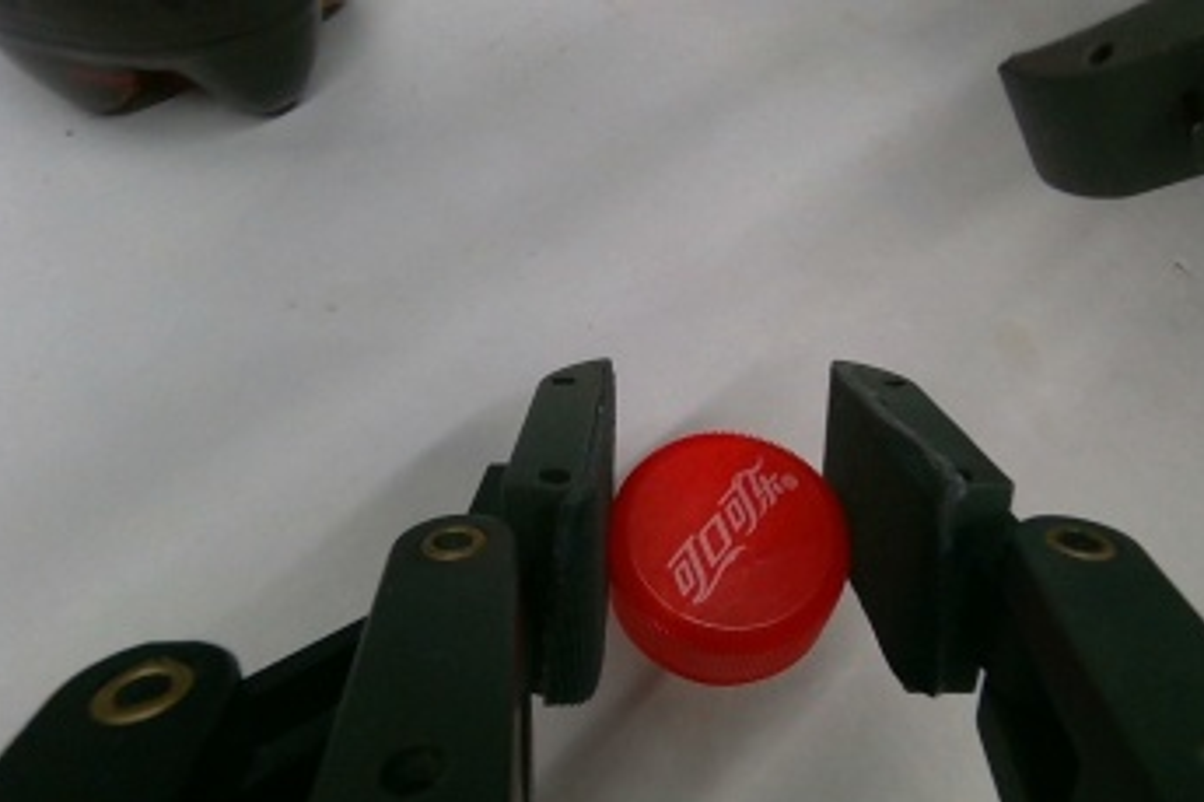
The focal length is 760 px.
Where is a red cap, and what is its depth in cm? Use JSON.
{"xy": [726, 516], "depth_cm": 9.1}
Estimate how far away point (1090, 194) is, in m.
0.101
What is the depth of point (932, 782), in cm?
11.7
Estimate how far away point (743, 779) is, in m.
0.112
